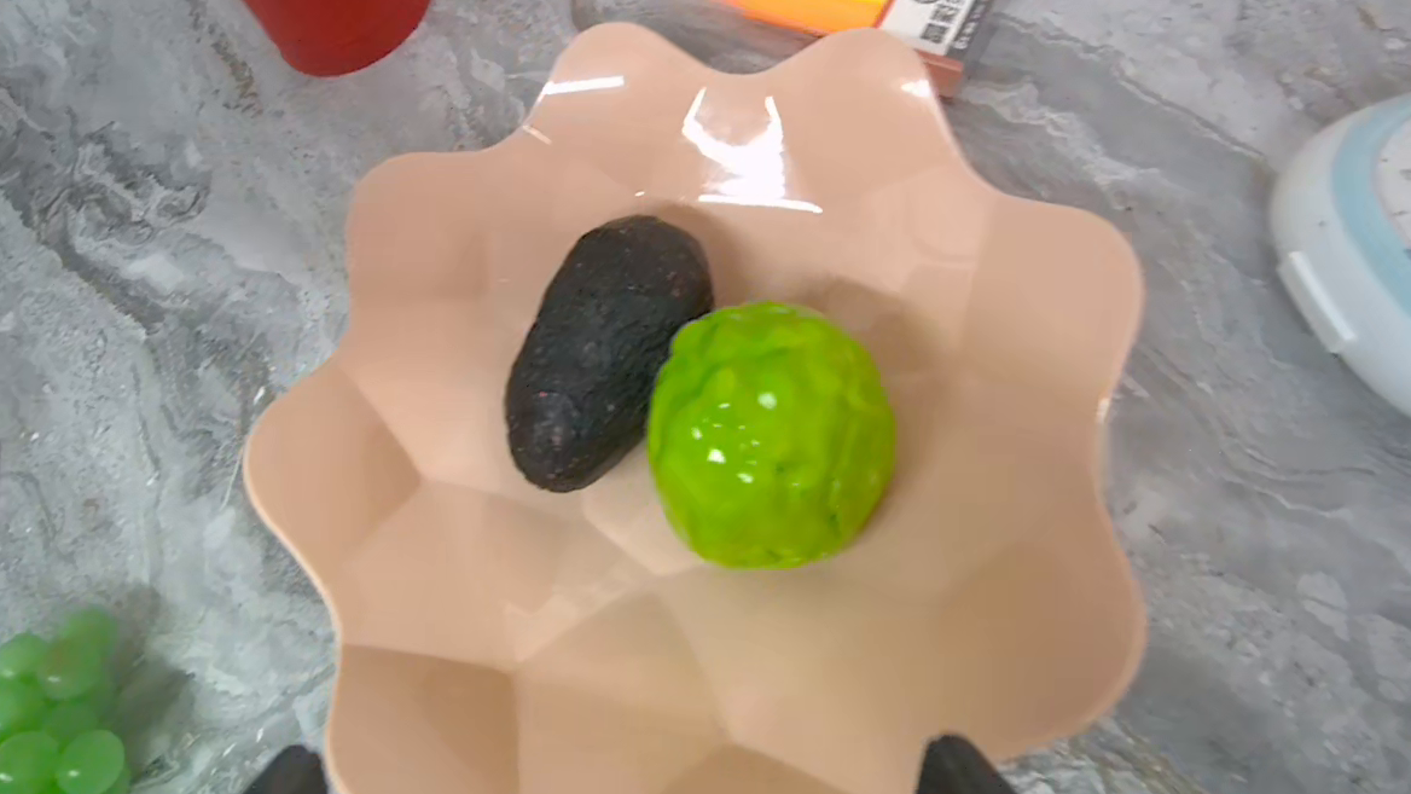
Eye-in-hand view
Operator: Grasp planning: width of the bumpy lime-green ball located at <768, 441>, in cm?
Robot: 6.6 centimeters
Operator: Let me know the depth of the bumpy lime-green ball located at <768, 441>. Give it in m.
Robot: 0.204 meters
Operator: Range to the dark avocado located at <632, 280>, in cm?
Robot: 25.1 centimeters
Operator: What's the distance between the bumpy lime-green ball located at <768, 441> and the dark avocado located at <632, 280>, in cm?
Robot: 7.0 centimeters
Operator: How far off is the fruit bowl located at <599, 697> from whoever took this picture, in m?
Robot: 0.234 meters
